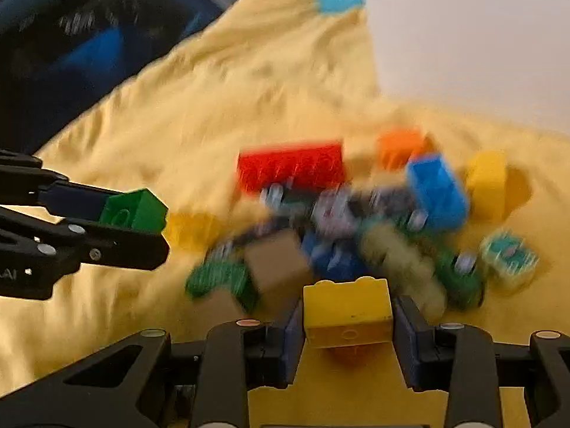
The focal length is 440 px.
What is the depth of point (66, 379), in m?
0.063
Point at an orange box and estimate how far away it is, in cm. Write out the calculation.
Pixel: (398, 146)
Edge pixels: (378, 157), (425, 134)
Apparent span = √((425 − 378)² + (157 − 134)²) = 52 px
Real span ≈ 3.7 cm
Distance from the camera = focal length × real span / apparent span = 440 × 3.7 / 52 = 31.3 cm
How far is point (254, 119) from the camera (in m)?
0.343
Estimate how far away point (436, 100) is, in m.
0.340
